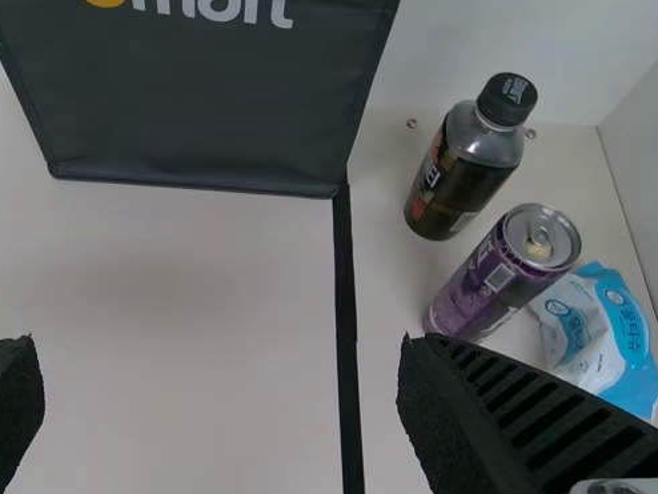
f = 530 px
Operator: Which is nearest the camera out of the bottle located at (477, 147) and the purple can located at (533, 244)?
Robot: That would be the purple can.
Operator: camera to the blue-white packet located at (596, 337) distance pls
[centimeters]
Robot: Estimated at 42.7 cm.
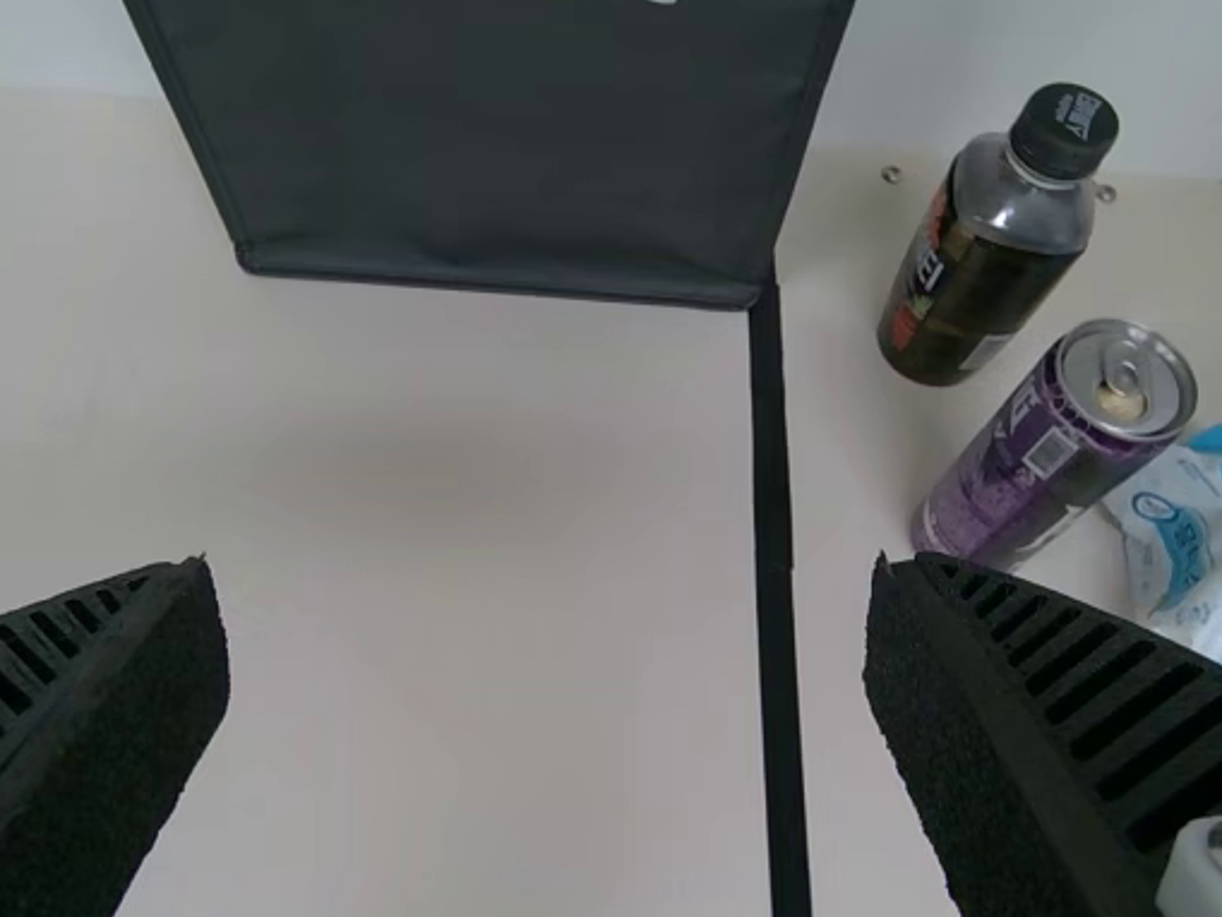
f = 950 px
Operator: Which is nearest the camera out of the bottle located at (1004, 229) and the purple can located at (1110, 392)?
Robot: That would be the purple can.
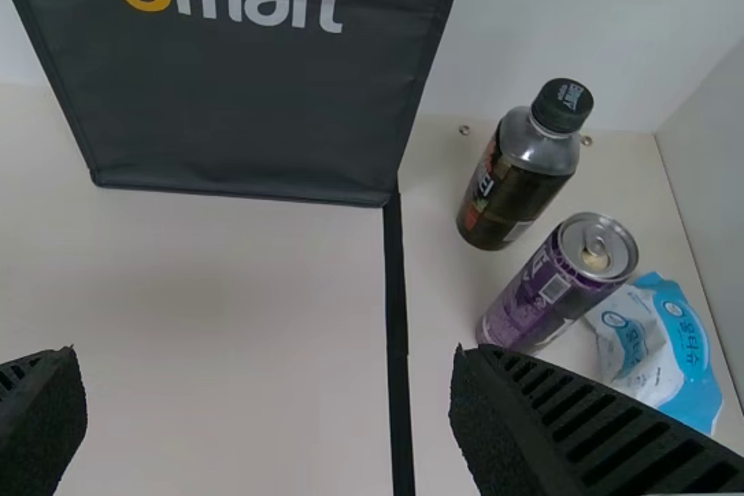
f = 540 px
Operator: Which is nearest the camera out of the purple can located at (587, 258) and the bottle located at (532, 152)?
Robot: That would be the purple can.
